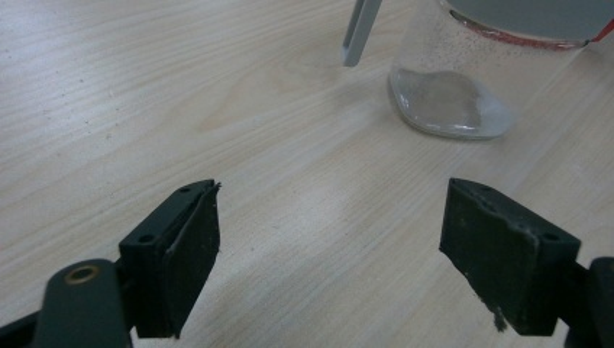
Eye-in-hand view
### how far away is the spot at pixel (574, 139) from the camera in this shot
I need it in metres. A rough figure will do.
~0.20 metres

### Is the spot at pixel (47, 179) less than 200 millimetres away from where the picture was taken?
yep

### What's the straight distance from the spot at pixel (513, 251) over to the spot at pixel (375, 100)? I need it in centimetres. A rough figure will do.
~15 centimetres

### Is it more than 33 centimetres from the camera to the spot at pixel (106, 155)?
nope

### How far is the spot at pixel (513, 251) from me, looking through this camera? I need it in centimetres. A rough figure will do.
~7 centimetres

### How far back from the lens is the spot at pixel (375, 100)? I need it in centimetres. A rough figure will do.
~20 centimetres

